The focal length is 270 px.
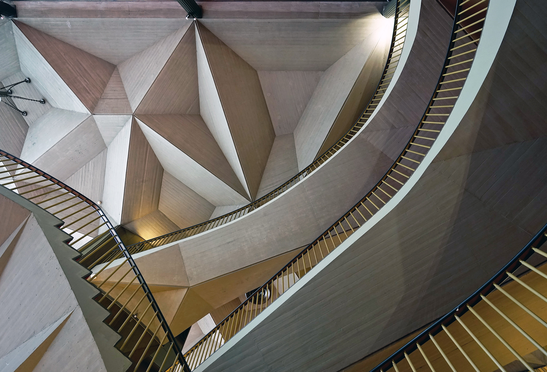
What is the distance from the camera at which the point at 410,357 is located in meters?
4.05

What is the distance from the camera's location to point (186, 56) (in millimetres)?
9094

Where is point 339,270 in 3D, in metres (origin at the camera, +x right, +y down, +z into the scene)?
(1.03, 1.31, 4.18)

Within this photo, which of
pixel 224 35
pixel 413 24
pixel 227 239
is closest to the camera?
pixel 413 24

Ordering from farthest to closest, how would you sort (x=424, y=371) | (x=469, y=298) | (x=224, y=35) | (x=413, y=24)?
(x=224, y=35)
(x=413, y=24)
(x=424, y=371)
(x=469, y=298)

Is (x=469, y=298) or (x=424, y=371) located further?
(x=424, y=371)

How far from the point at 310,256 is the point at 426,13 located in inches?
251

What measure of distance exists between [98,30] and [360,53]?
28.7 ft

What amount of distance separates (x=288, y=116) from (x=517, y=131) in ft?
27.6

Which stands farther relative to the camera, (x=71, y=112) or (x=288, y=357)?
(x=71, y=112)

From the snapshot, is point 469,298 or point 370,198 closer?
point 469,298

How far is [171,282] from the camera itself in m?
7.43

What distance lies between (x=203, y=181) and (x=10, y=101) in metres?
7.98

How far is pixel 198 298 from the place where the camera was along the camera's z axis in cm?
780

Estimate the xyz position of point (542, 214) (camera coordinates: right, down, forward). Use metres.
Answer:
(3.81, 0.41, 3.81)

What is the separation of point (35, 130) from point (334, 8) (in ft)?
40.0

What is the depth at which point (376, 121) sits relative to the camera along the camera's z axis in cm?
664

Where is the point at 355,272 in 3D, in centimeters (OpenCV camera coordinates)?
(127, 135, 417)

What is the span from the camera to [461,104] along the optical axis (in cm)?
354

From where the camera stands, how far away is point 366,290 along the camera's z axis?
164 inches

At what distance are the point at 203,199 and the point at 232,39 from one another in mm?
6658

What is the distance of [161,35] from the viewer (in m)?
8.97

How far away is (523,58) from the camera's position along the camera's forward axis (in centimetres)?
317
